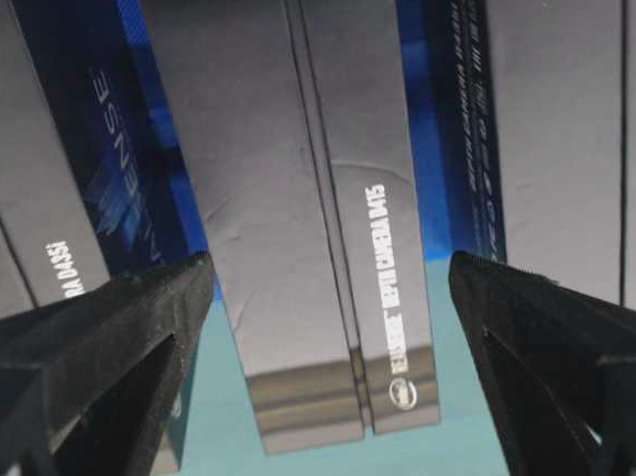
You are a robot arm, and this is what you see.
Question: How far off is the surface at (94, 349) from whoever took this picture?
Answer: approximately 10.9 cm

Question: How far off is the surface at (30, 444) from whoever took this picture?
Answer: approximately 9.1 cm

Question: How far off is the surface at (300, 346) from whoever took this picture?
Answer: approximately 19.8 cm

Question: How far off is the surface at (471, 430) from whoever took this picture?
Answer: approximately 27.3 cm

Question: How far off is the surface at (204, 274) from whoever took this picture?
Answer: approximately 16.9 cm

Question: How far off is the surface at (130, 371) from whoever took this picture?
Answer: approximately 14.0 cm

